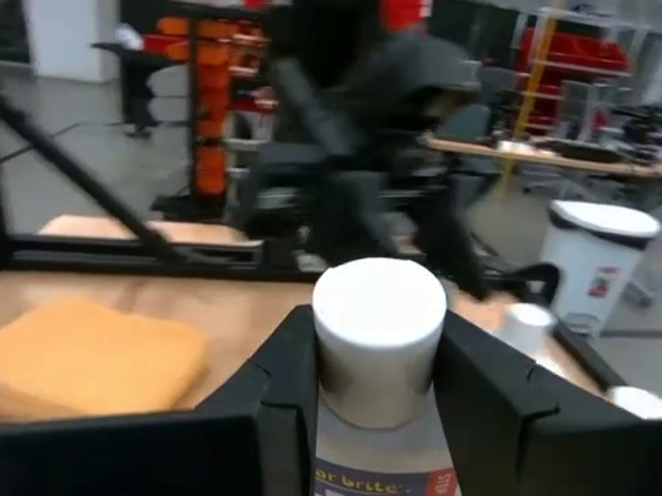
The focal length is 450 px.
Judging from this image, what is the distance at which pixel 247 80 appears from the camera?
2.43 meters

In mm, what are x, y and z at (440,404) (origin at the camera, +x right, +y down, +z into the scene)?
(25, 35, 99)

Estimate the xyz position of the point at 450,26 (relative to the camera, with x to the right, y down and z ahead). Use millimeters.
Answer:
(1232, -2282, 4578)

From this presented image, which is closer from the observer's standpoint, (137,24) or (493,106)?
(493,106)

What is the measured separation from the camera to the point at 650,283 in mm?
2838

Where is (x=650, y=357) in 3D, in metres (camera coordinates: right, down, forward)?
(1.530, 0.525, 2.087)

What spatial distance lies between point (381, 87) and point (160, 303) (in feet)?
1.38

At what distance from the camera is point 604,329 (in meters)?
2.27

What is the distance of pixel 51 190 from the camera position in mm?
2948

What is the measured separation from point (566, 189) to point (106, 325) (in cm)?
464.7

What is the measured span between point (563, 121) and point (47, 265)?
446.7 centimetres

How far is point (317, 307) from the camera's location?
0.09 m

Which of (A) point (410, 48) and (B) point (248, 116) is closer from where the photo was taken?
(A) point (410, 48)

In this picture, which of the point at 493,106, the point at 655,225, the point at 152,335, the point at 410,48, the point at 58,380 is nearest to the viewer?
the point at 410,48

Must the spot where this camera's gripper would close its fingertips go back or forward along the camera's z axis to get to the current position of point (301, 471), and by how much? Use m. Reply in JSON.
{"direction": "back", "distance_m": 0.033}

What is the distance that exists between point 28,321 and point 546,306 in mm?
642

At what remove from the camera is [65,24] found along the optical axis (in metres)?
4.56

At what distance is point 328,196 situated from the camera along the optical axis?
9.18 inches

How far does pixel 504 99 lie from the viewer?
248.9 cm

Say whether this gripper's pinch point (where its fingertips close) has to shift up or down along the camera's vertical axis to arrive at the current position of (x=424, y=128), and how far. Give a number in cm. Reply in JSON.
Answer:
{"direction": "up", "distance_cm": 9.2}

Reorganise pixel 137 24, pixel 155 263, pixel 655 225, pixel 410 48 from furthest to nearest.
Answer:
pixel 137 24
pixel 655 225
pixel 155 263
pixel 410 48

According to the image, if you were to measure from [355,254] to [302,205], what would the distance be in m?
0.04

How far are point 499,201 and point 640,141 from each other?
1212 mm

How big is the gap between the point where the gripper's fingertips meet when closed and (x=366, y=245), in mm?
124

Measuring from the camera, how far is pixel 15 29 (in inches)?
180.88

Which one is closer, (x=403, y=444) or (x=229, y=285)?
(x=403, y=444)

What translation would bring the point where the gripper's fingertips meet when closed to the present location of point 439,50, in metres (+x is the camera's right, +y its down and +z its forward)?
(0.046, -0.127, 0.133)
